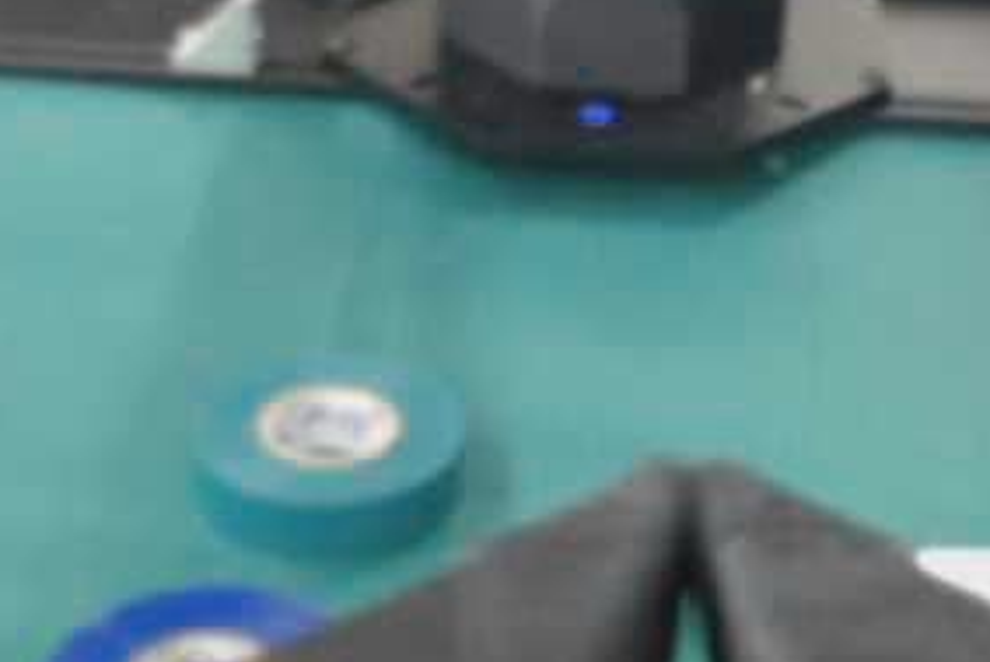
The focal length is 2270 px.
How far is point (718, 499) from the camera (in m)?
0.140
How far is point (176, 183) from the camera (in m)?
0.750
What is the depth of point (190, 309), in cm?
68.5
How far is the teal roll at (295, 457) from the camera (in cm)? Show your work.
Physical size ≈ 6.8 cm
Edges: (197, 457), (460, 457)
Apparent size = 460 − 197 = 263 px
Depth = focal length × physical size ÷ apparent size = 2270 × 6.8 ÷ 263 = 58.7 cm
